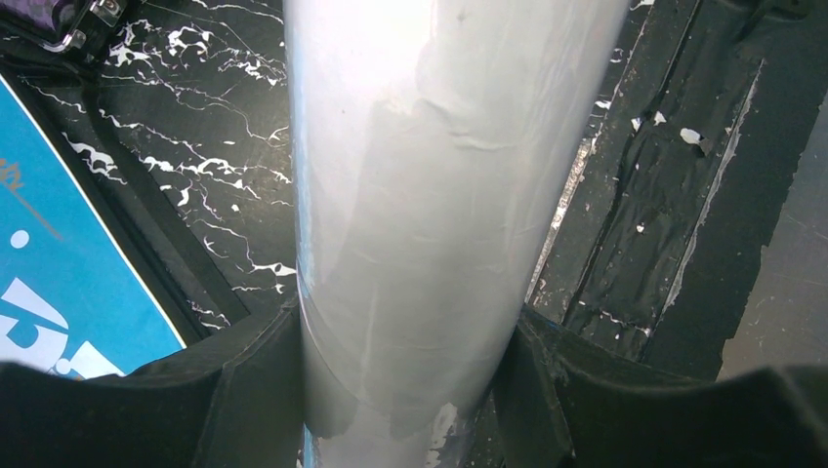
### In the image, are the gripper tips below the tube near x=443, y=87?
yes

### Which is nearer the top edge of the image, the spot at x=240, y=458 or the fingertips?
the fingertips

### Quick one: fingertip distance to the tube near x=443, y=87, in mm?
roughly 96 millimeters

